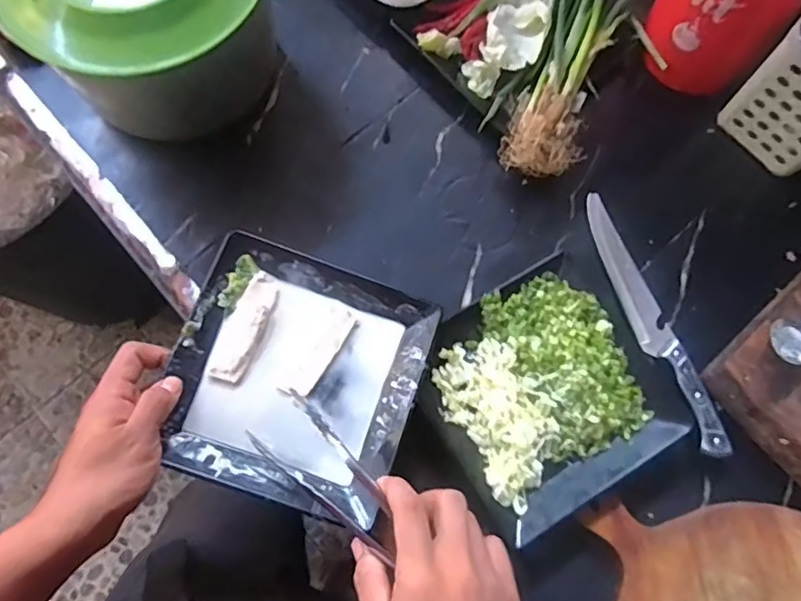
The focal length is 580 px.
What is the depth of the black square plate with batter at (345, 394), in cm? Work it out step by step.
Edges: (330, 264), (251, 493)
Physical size ~ 20.1 cm
Size in the image = sqrt((330 - 251)**2 + (493 - 264)**2) = 242 px
Distance = focal length * physical size / size in the image = 580 * 20.1 / 242 = 48.2 cm
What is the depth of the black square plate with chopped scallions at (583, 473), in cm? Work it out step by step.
Edges: (476, 302), (600, 495)
Physical size ~ 20.7 cm
Size in the image = sqrt((600 - 476)**2 + (495 - 302)**2) = 229 px
Distance = focal length * physical size / size in the image = 580 * 20.7 / 229 = 52.4 cm
